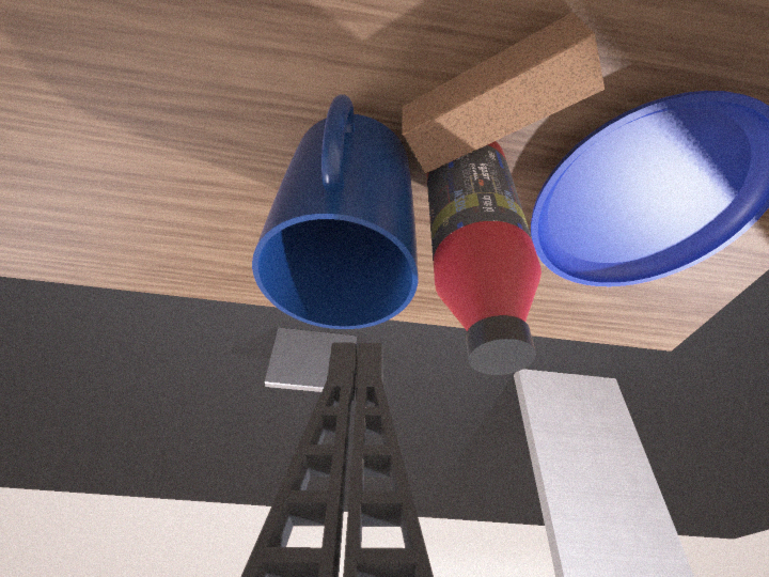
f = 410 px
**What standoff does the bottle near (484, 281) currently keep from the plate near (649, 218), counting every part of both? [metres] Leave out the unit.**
0.025

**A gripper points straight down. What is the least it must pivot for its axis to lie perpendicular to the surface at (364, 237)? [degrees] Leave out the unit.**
87

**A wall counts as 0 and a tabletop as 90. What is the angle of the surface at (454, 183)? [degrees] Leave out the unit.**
0

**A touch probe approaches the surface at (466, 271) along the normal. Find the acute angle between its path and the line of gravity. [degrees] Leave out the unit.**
65

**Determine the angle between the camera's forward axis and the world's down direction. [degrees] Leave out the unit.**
48

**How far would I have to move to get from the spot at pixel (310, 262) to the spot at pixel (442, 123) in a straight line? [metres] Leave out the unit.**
0.122

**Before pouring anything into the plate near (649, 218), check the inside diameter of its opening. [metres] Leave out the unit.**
0.154

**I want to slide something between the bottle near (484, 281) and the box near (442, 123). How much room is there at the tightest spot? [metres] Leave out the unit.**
0.004

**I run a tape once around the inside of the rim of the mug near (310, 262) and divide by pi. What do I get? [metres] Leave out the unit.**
0.083

